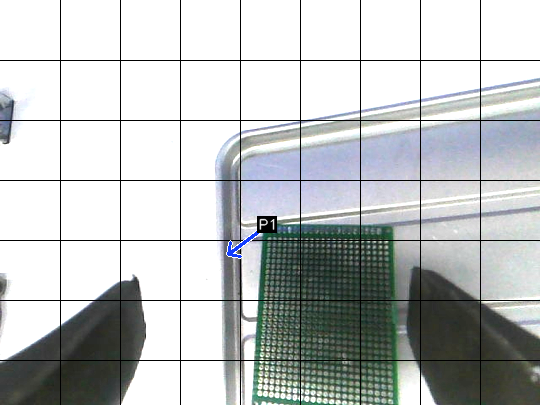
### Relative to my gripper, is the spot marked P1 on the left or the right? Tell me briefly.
Left for the spot marked P1.

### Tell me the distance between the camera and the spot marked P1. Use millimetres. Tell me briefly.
204 millimetres or so.

